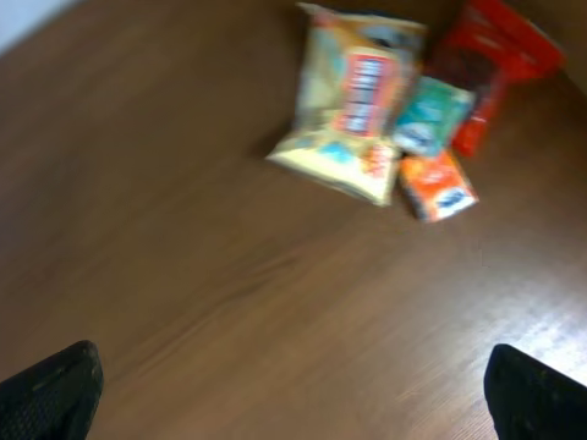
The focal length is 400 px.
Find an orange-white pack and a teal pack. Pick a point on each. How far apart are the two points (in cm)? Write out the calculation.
Orange-white pack: pixel (434, 182), depth ≈ 43.7 cm
Teal pack: pixel (434, 111), depth ≈ 42.4 cm
Offset in the image plane ≈ 7.5 cm
Depth offset = 43.7 - 42.4 = 1.3 cm
Distance = sqrt(offset in the image plane^2 + depth offset^2) = sqrt(7.5^2 + 1.3^2) = 7.6 cm
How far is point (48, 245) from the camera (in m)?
0.471
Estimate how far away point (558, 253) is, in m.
0.439
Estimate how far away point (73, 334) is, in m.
0.455
